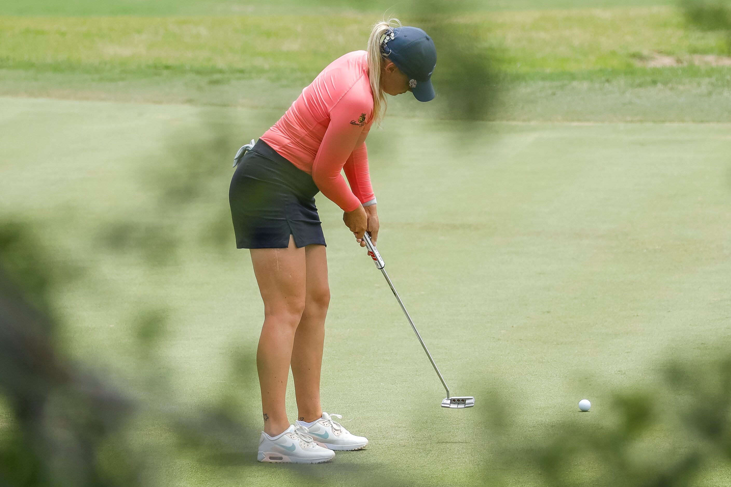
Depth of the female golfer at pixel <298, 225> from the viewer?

511.8 cm

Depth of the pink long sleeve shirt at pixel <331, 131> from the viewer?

469.9 cm

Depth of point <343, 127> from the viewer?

463.9 cm

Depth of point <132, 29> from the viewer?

249.3 cm

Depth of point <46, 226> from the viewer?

255.4 cm

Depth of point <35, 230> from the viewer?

257.0 cm

